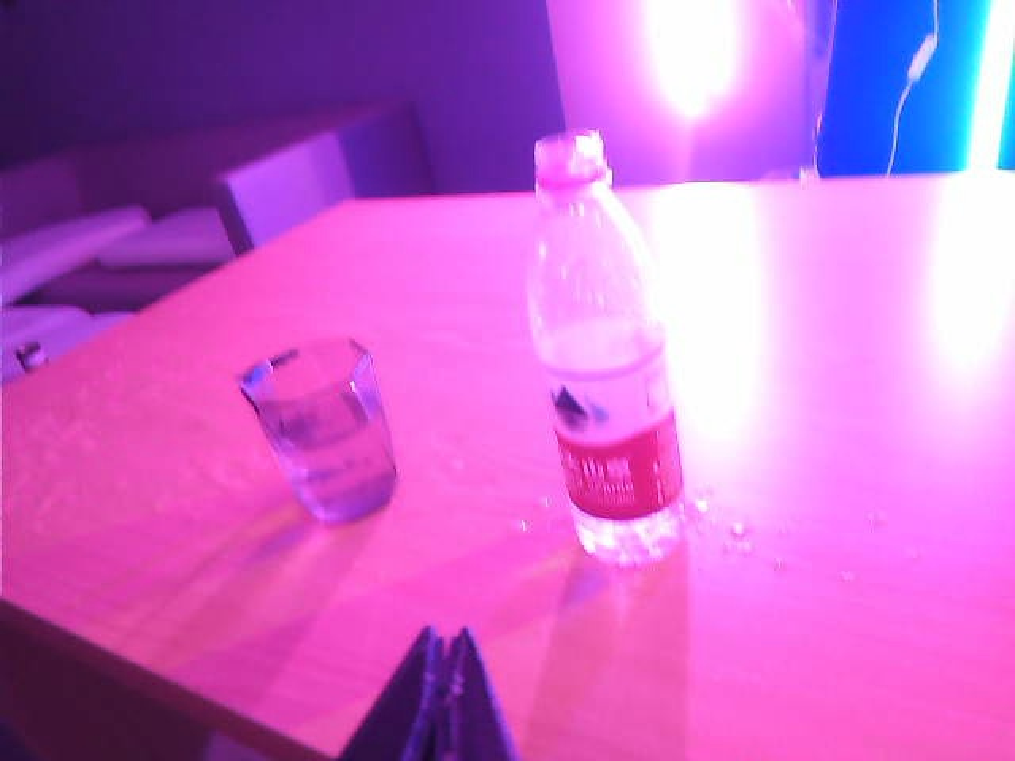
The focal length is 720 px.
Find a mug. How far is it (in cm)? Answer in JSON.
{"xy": [322, 427], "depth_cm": 43.8}
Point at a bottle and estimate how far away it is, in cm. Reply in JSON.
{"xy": [608, 357], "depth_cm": 33.5}
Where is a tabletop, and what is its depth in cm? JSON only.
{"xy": [855, 349], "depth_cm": 54.0}
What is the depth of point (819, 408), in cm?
48.8
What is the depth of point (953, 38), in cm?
104.5
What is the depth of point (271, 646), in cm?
40.3
